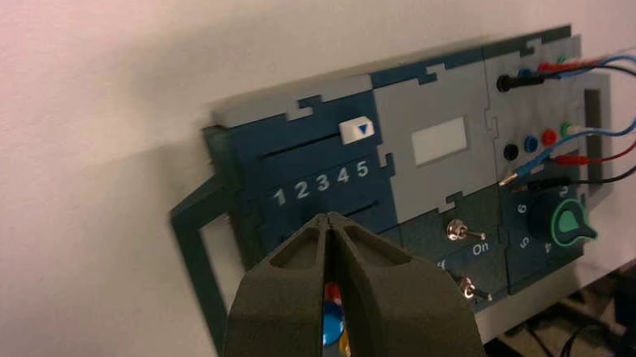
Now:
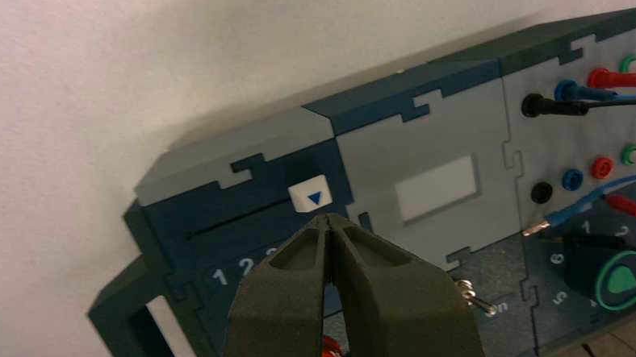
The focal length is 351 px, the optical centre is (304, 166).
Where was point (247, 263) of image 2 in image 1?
[302, 186]
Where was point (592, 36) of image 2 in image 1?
[540, 39]
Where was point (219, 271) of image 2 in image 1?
[280, 191]
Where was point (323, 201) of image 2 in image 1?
[368, 132]
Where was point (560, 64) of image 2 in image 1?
[520, 56]
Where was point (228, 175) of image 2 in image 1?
[295, 109]
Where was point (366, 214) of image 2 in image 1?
[390, 155]
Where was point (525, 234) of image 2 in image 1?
[501, 183]
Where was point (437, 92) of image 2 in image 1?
[442, 65]
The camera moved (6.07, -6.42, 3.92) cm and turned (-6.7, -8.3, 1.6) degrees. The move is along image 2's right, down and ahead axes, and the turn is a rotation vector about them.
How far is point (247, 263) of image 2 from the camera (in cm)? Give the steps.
Match in image 1: (302, 186)
Lens distortion: small
With the camera's turn undone = (302, 186) rotated by (6.7, 8.3, -1.6) degrees = (353, 144)
Parallax in y = 144 − 263 = -119 px
Pixels from centre = 144 − 166 = -22 px
Depth = (focal length × move down − pixels from centre × move ahead) ÷ parallax = (351 × (-6.42) − (-22) × 3.92) ÷ (-119) = (-2253.42 − (-86.24)) ÷ (-119) = -2167.18 ÷ (-119) = 18.2 cm
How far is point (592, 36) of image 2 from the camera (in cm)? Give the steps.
Match in image 1: (540, 39)
Lens distortion: small
With the camera's turn undone = (540, 39) rotated by (6.7, 8.3, -1.6) degrees = (635, -38)
Parallax in y = -38 − 36 = -74 px
Pixels from centre = -38 − 166 = -204 px
Depth = (focal length × move down − pixels from centre × move ahead) ÷ parallax = (351 × (-6.42) − (-204) × 3.92) ÷ (-74) = (-2253.42 − (-799.68)) ÷ (-74) = -1453.74 ÷ (-74) = 19.6 cm
